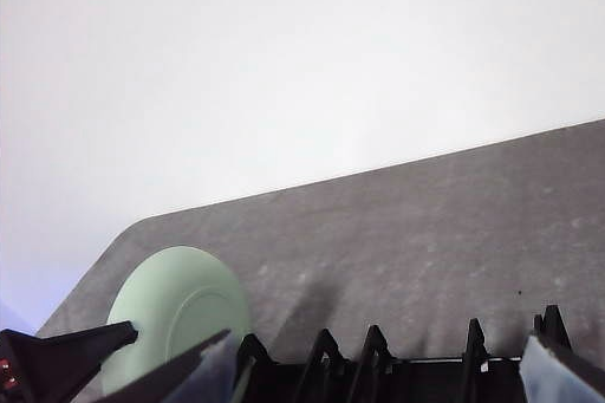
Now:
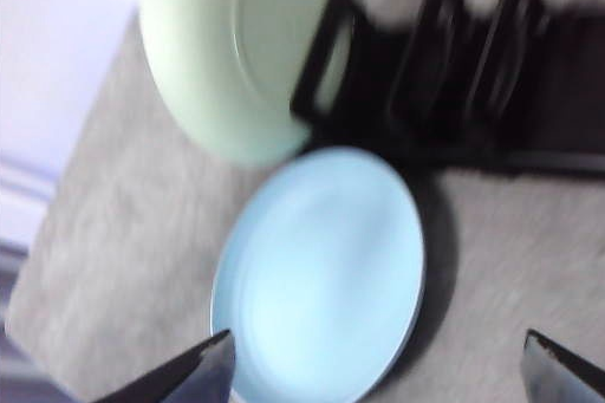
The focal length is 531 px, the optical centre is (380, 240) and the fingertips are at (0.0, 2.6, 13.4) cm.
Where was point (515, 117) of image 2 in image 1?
out of view
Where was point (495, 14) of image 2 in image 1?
[360, 359]
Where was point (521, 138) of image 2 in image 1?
out of view
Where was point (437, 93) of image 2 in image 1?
out of view
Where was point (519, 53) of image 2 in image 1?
[373, 388]
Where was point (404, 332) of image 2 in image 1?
out of view
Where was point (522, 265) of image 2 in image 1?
out of view
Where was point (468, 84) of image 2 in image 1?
out of view
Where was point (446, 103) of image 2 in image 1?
out of view
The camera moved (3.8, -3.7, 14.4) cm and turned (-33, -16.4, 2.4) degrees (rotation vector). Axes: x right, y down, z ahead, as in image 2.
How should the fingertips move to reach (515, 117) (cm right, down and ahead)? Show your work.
Match in image 1: out of view, so can't triangulate
Estimated depth ≈ 32.1 cm
Right of the camera = (x − centre x) × depth / focal length = (515 − 380) × 32.1 / 531 = 8.2 cm
Down from the camera = (y − centre y) × depth / focal length = (117 − 240) × 32.1 / 531 = -7.4 cm
Offset = (right, down, depth) − fingertips = (8.2, -7.4, 32.1) − (0.0, 2.6, 13.4) = (8.2, -10.0, 18.7) cm
Is that point where the fingertips would close? no
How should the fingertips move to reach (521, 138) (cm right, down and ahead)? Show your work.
Match in image 1: out of view, so can't triangulate
Estimated depth ≈ 32.4 cm
Right of the camera = (x − centre x) × depth / focal length = (521 − 380) × 32.4 / 531 = 8.6 cm
Down from the camera = (y − centre y) × depth / focal length = (138 − 240) × 32.4 / 531 = -6.2 cm
Offset = (right, down, depth) − fingertips = (8.6, -6.2, 32.4) − (0.0, 2.6, 13.4) = (8.6, -8.8, 19.0) cm
Is that point where the fingertips would close? no
